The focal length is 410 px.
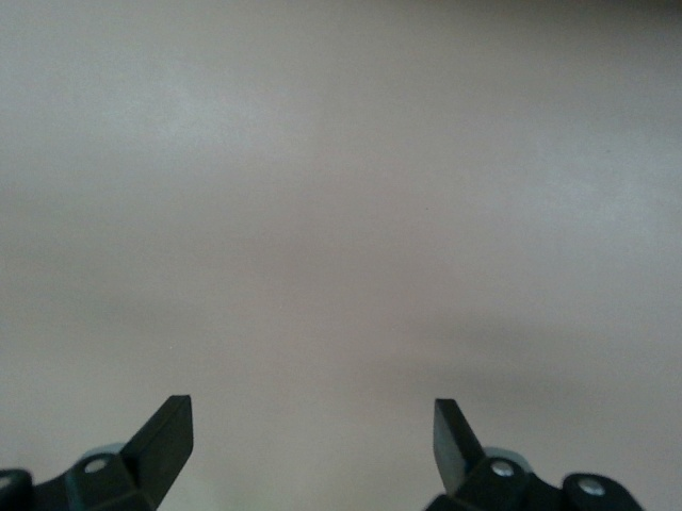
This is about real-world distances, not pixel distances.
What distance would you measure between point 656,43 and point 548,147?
0.581 feet

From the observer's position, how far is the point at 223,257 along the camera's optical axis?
56.3 centimetres

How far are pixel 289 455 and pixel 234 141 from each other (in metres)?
0.451

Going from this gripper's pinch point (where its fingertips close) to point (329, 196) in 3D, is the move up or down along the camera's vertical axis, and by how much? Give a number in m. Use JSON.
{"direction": "up", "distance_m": 0.140}

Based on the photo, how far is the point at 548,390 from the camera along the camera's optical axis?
572mm

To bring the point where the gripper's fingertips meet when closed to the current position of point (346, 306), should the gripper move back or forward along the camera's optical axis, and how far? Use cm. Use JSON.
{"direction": "forward", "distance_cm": 40.3}

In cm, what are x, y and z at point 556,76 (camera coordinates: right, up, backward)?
(27.0, 23.0, -51.8)

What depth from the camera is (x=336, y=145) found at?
1.767 feet

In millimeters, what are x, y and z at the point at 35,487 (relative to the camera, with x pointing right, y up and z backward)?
(-78, -59, -104)

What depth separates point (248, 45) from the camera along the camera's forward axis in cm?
52.5

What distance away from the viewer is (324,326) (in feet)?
1.876

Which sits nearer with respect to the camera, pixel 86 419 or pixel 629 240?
pixel 629 240

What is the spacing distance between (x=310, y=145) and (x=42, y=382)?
521 mm

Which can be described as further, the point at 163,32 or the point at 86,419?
the point at 86,419

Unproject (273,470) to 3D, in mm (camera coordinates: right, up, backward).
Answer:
(-104, -314, -604)

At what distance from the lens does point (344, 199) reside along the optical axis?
1.796 ft

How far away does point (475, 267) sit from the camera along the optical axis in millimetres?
554

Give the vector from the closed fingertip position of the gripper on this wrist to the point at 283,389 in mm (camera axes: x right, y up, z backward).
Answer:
(-74, -128, -422)

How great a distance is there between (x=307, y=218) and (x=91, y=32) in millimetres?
369

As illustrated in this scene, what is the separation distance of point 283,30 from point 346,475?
620 mm

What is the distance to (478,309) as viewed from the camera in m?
0.561

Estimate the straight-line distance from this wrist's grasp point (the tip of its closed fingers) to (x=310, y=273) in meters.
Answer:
0.402

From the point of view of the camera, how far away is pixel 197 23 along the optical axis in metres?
0.524

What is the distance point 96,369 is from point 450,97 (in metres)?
0.620

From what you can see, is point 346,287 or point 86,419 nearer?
point 346,287
